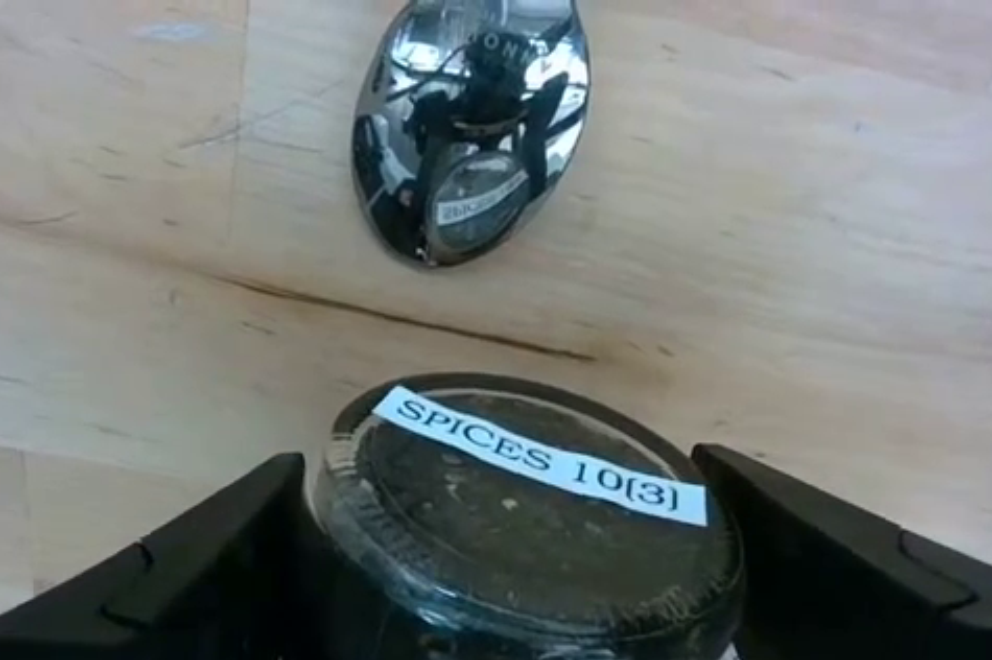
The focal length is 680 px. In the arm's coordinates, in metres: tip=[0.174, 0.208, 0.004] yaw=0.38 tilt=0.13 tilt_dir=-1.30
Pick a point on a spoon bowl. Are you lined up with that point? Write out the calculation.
Spoon bowl: at (473, 126)
Going straight down, the gripper lands at: (507, 436)
Error right in the image ≈ -0.007 m
Error up in the image ≈ 0.055 m
Image right, in the arm's axes = (cos(yaw), sin(yaw)) = (cos(0.38), sin(0.38)) = (0.929, 0.371)
Image up, in the arm's axes = (-sin(yaw), cos(yaw)) = (-0.371, 0.929)
Move = error right × image right + error up × image up = -0.007 × (0.929, 0.371) + 0.055 × (-0.371, 0.929) = (-0.027, 0.048) m
Target = tip + move = (0.174, 0.208) + (-0.027, 0.048) = (0.147, 0.256) m
Length of the move = √((-0.027)² + 0.048²) = 0.055 m
Lined up (within 0.02 m)? 0.055 ≥ 0.02, so no
